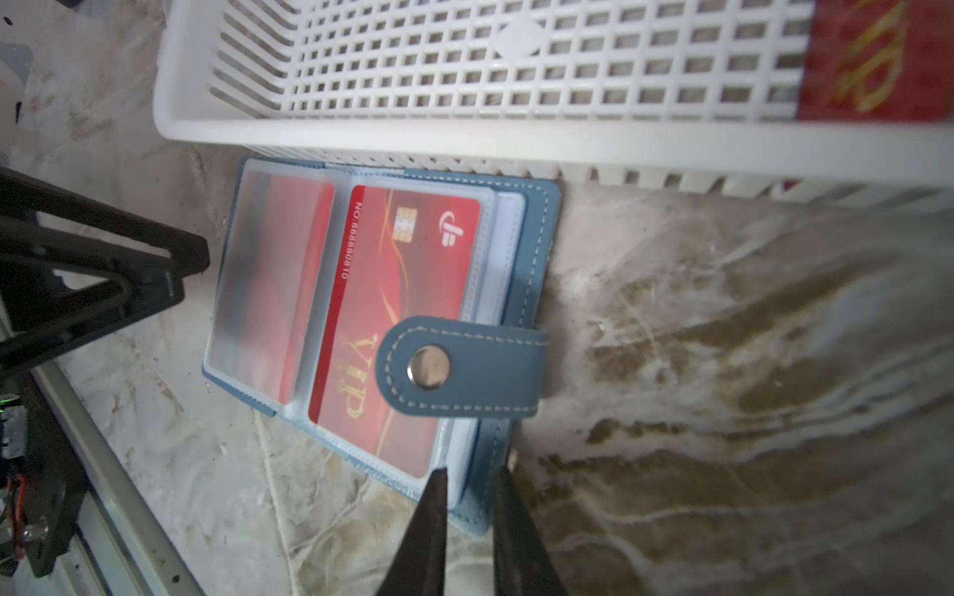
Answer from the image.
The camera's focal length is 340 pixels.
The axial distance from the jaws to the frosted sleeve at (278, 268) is 0.069 metres.
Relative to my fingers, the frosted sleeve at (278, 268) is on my left.
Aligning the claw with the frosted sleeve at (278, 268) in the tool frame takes 0.078 metres to the left and 0.034 metres up.
